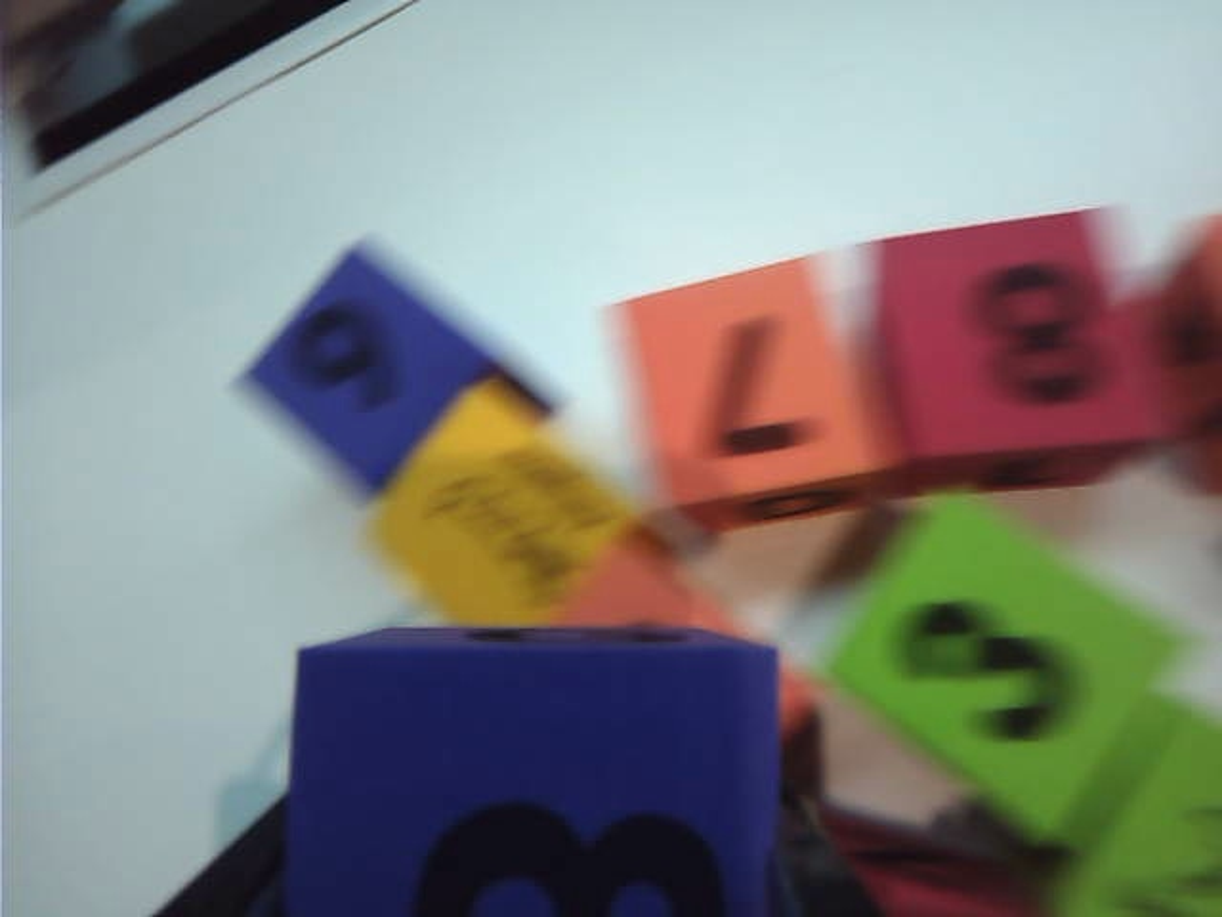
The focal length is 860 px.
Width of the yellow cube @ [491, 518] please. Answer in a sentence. A gripper closing on the yellow cube @ [491, 518] needs an opening of about 0.049 m.
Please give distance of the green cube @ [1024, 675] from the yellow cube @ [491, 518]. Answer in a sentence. The green cube @ [1024, 675] and the yellow cube @ [491, 518] sit about 0.113 m from each other.
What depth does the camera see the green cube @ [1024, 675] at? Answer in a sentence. In this image, the depth of the green cube @ [1024, 675] is roughly 0.164 m.
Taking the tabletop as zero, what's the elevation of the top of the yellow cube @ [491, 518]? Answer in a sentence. The top of the yellow cube @ [491, 518] is 0.050 m above the tabletop.
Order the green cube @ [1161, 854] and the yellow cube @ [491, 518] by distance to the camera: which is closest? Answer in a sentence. Of the green cube @ [1161, 854] and the yellow cube @ [491, 518], nearest the camera position is the green cube.
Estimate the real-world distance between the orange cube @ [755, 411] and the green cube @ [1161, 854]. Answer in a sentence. The distance of the orange cube @ [755, 411] from the green cube @ [1161, 854] is about 0.110 m.
